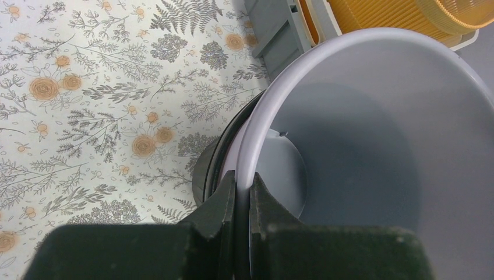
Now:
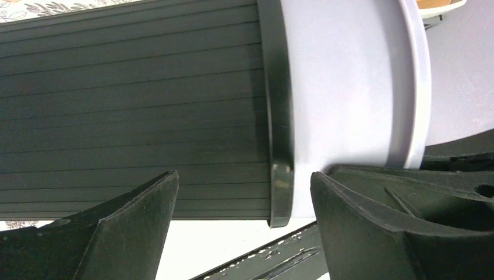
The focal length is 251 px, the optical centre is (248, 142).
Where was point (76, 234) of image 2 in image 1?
on the gripper
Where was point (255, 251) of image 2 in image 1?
out of view
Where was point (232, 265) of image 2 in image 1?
out of view
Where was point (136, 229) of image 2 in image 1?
on the gripper
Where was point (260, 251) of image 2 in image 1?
out of view
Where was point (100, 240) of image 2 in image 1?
on the gripper
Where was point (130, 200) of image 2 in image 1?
on the gripper
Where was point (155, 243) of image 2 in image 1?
on the gripper
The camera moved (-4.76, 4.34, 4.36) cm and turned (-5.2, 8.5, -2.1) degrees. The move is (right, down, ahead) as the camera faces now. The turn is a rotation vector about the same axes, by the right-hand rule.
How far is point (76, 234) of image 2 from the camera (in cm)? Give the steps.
In image 1: it moves with the camera, so can't triangulate
Depth by eye ~ 6.2 cm
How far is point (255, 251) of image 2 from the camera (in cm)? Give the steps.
In image 1: out of view, so can't triangulate
Depth by eye ~ 48.5 cm
